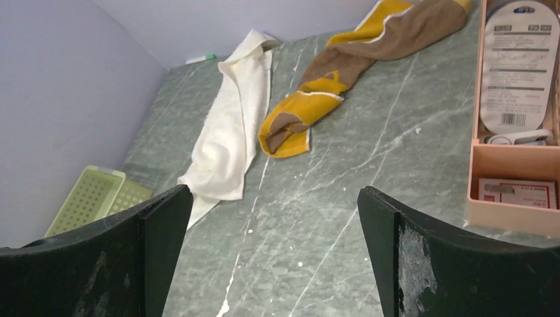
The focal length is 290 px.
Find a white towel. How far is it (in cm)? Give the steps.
Location: (224, 151)
Edge pixels: (199, 219), (263, 34)
Apparent size = √((263 − 199)² + (219 − 34)²) = 196 px
Physical size ≈ 43.9 cm
Depth = focal length × physical size ÷ apparent size = 290 × 43.9 ÷ 196 = 65.0 cm
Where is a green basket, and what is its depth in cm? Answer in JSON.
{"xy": [105, 191], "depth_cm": 76.6}
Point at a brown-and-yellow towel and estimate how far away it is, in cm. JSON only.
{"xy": [403, 26], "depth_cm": 47.1}
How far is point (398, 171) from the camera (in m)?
0.416
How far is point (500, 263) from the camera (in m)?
0.050
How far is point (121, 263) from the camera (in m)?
0.087
